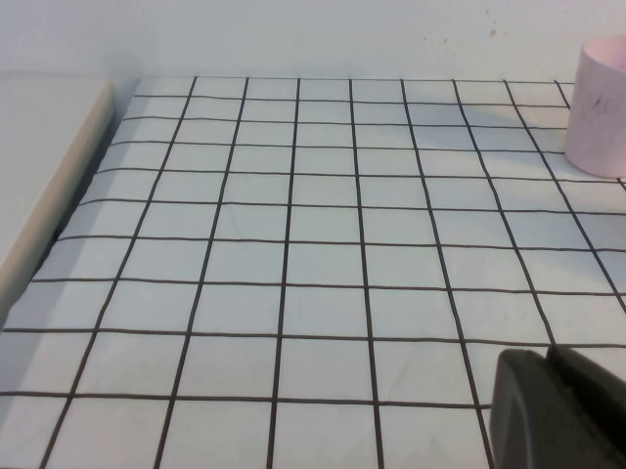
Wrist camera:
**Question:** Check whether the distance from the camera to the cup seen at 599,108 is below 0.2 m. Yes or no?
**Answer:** No.

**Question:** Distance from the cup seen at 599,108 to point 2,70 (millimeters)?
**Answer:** Roughly 545 mm.

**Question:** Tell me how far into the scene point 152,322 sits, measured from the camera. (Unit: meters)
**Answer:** Roughly 0.34 m.

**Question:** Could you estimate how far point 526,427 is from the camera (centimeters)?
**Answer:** Roughly 9 cm.

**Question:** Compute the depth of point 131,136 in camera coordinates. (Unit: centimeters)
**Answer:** Roughly 50 cm.

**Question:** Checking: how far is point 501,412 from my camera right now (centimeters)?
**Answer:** Roughly 11 cm.

